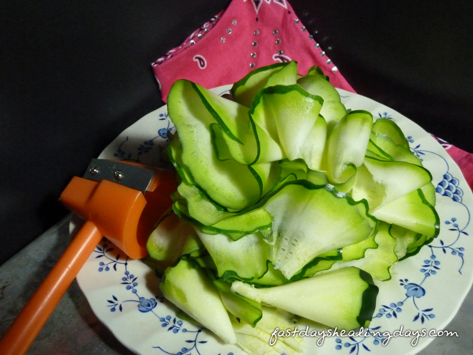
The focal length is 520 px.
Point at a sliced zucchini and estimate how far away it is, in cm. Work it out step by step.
Position in the image: (333, 292)
Endpoints: (231, 288), (373, 299)
Size in pixels = √((373 - 231)² + (299 - 288)²) = 142 px
Physical size ≈ 8.2 cm
Depth = focal length · physical size / size in pixels = 520 · 8.2 / 142 = 30.0 cm
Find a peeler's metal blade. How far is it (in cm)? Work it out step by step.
Position in the image: (120, 174)
Endpoints: (87, 168), (150, 180)
Size in pixels = √((150 - 87)² + (180 - 168)²) = 64 px
Physical size ≈ 4.3 cm
Depth = focal length · physical size / size in pixels = 520 · 4.3 / 64 = 34.9 cm
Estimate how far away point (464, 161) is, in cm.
46.6
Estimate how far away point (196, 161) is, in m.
0.298
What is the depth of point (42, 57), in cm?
39.9
